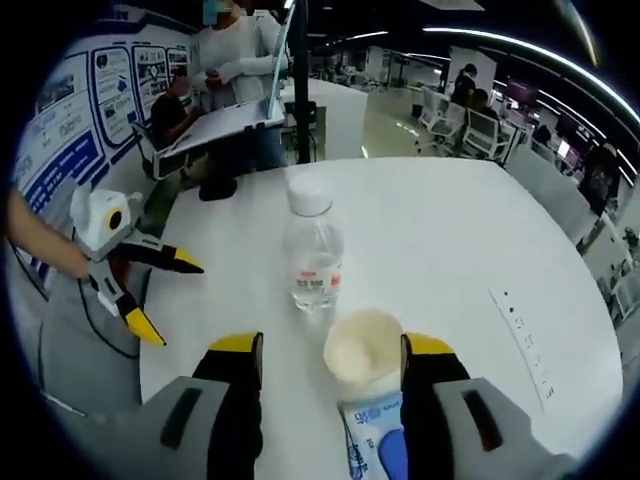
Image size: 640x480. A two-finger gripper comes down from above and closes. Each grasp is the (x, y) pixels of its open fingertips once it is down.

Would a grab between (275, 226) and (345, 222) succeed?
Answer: Yes

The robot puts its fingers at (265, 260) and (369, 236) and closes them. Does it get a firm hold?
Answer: No

